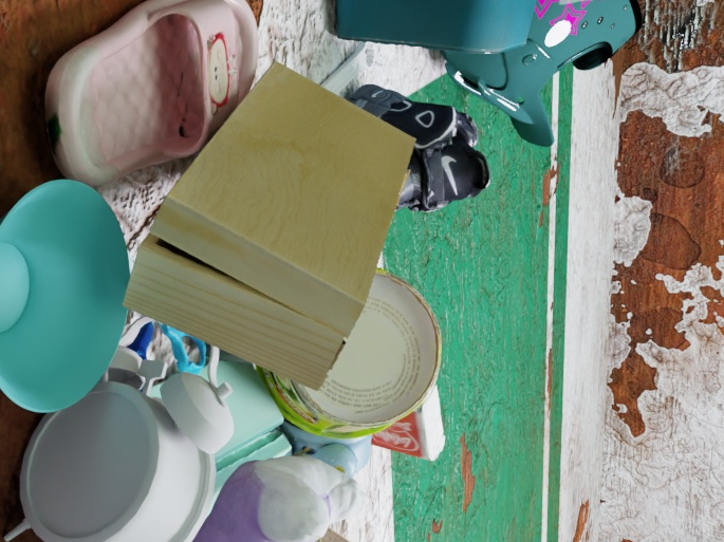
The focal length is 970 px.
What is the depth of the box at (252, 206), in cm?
61.9
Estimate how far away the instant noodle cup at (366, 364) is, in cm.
75.3
